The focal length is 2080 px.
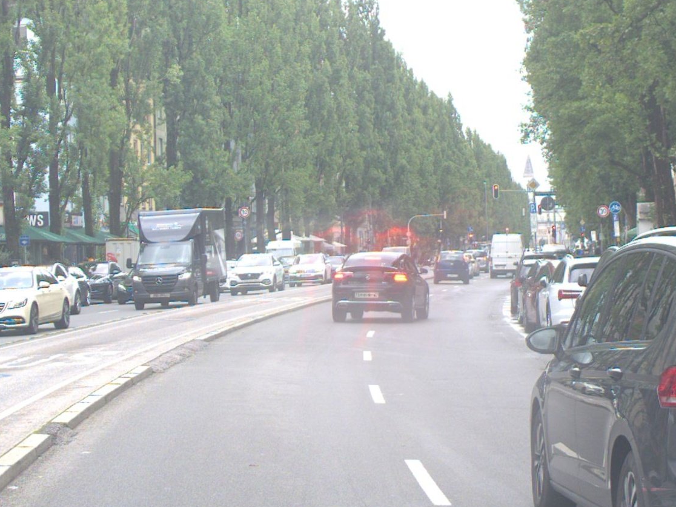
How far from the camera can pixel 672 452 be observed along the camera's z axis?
27.7 ft

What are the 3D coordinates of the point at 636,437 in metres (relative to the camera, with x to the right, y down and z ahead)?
(1.23, 0.75, 8.61)

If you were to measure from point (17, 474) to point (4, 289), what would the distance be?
32556mm

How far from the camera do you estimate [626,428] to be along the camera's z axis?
8.48 meters

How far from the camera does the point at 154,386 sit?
2359cm

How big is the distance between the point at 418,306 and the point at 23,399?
26.7 metres

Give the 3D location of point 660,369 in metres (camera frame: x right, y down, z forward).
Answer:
(1.39, 0.50, 9.04)

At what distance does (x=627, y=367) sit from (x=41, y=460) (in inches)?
267

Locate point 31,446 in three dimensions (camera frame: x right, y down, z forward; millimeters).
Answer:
(-2304, 1441, 15516)

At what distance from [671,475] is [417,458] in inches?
285

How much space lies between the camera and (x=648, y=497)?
30.6ft

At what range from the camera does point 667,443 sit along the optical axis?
870 centimetres

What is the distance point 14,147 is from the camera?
3080 inches

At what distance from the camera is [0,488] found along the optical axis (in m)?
12.8

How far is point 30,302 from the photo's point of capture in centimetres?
4548

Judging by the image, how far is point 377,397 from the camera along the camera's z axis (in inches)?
878
